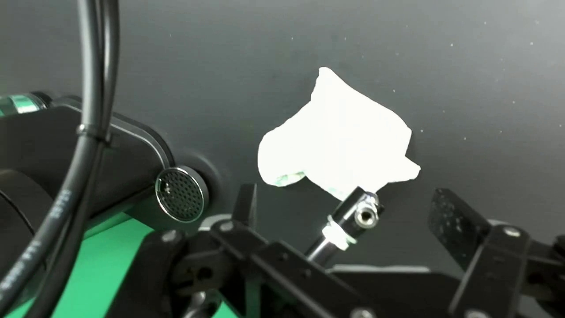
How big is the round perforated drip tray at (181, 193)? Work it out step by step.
Actual size ≈ 9.1 cm
Edge pixels: (173, 167), (191, 221)
Size in the image = sqrt((191 - 173)^2 + (221 - 167)^2) = 57 px
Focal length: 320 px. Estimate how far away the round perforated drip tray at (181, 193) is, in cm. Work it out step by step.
Distance from the camera = focal length * actual size / size in the image = 320 * 9.1 / 57 = 51.1 cm
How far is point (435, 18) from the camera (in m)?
0.342
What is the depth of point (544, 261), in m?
0.110
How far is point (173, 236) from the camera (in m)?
0.107
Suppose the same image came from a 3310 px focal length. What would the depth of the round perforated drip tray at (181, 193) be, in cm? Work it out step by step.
Distance from the camera = focal length * actual size / size in the image = 3310 * 9.1 / 57 = 528.4 cm
